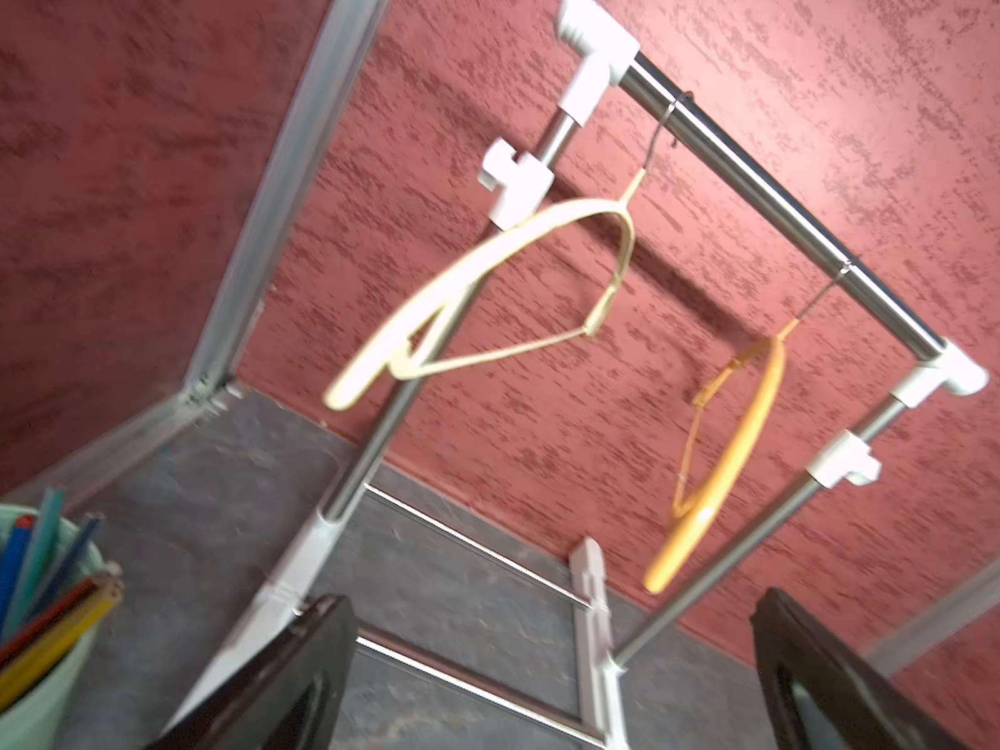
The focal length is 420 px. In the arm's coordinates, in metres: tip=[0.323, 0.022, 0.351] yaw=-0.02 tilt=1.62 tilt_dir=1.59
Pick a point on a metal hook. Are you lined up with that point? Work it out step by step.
Metal hook: pixel (674, 102)
Spot straight below the gripper: below the image
Error right in the image: about -0.007 m
Error up in the image: about 0.264 m
Image right, in the arm's axes = (cos(yaw), sin(yaw)) = (cos(-0.02), sin(-0.02)) = (1.000, -0.020)
Image up, in the arm's axes = (-sin(yaw), cos(yaw)) = (0.020, 1.000)
Move = error right * image right + error up * image up = -0.007 * (1.000, -0.020) + 0.264 * (0.020, 1.000) = (-0.002, 0.264) m
New position = tip + move = (0.323, 0.022) + (-0.002, 0.264) = (0.321, 0.286) m
Length of the move = sqrt((-0.002)^2 + 0.264^2) = 0.264 m
Lined up (within 0.02 m)? 0.264 >= 0.02, so no
